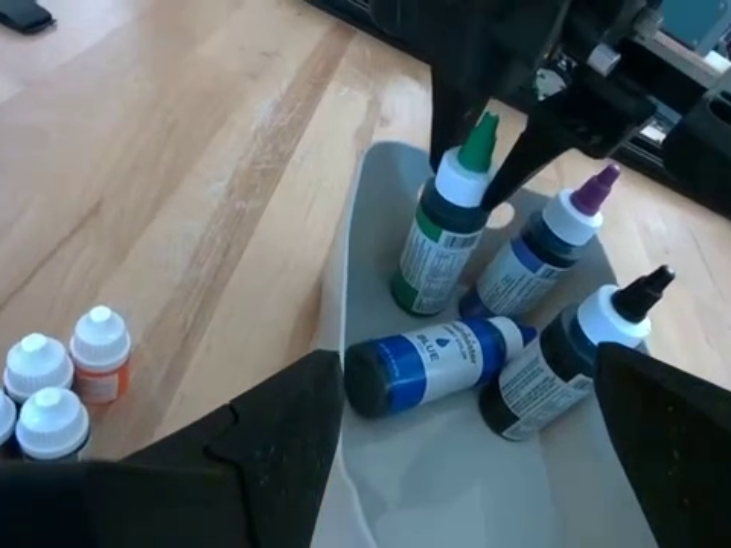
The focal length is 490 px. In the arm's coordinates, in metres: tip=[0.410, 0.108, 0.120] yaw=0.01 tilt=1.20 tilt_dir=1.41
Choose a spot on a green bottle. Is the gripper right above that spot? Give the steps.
Green bottle: at (437, 242)
Where the gripper would land: (321, 538)
Offset right in the picture ≈ 0.020 m
Offset up in the picture ≈ 0.114 m
Picture right, in the arm's axes = (cos(yaw), sin(yaw)) = (cos(0.01), sin(0.01)) = (1.000, 0.010)
Picture up, in the arm's axes = (-sin(yaw), cos(yaw)) = (-0.010, 1.000)
Move = offset right · picture right + offset up · picture up = 0.020 · (1.000, 0.010) + 0.114 · (-0.010, 1.000) = (0.019, 0.114) m
Goal = tip + move = (0.410, 0.108) + (0.019, 0.114) = (0.429, 0.222) m
Length of the move = √(0.019² + 0.114²) = 0.116 m
Lined up (within 0.02 m)? 0.116 ≥ 0.02, so no
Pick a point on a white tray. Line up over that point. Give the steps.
White tray: at (376, 198)
Where the gripper would land: (321, 538)
Offset right in the picture ≈ -0.010 m, ignoring height (the point only appears right of the landing spot because of the viewpoint)
Offset up in the picture ≈ 0.144 m
Picture right, in the arm's axes = (cos(yaw), sin(yaw)) = (cos(0.01), sin(0.01)) = (1.000, 0.010)
Picture up, in the arm's axes = (-sin(yaw), cos(yaw)) = (-0.010, 1.000)
Move = offset right · picture right + offset up · picture up = -0.010 · (1.000, 0.010) + 0.144 · (-0.010, 1.000) = (-0.011, 0.144) m
Goal = tip + move = (0.410, 0.108) + (-0.011, 0.144) = (0.399, 0.252) m
Length of the move = √((-0.011)² + 0.144²) = 0.144 m
Lined up to begin with (within 0.02 m)? 0.144 ≥ 0.02, so no
